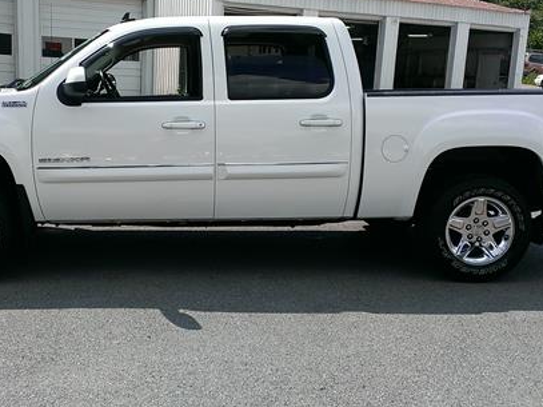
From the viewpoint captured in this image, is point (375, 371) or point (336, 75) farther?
point (336, 75)

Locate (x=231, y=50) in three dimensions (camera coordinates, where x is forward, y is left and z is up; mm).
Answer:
(5054, 297, 1141)

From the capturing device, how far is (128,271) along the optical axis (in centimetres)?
535

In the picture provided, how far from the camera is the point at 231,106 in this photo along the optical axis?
16.2ft

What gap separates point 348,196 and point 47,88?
92.3 inches

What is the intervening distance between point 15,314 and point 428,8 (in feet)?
75.3

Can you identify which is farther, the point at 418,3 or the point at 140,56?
the point at 418,3

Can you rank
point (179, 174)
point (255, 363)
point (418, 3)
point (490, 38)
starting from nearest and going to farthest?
point (255, 363) < point (179, 174) < point (418, 3) < point (490, 38)

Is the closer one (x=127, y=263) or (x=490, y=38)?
(x=127, y=263)

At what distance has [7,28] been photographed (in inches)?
640

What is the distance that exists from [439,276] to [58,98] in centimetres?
322

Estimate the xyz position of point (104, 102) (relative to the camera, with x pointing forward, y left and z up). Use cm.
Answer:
(481, 119, 73)

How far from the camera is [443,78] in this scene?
1191 inches

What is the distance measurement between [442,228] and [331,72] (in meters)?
1.45

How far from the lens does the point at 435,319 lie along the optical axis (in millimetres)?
4702

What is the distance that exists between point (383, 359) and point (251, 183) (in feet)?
5.35

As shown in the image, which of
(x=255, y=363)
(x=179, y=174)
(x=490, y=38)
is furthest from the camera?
(x=490, y=38)

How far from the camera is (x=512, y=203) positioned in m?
5.38

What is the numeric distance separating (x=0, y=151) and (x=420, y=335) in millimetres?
3078

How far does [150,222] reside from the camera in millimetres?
5040

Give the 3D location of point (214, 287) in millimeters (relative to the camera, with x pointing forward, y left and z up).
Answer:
(5077, 425, -619)

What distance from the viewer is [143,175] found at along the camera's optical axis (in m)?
4.87

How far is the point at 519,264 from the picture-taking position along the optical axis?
20.0ft
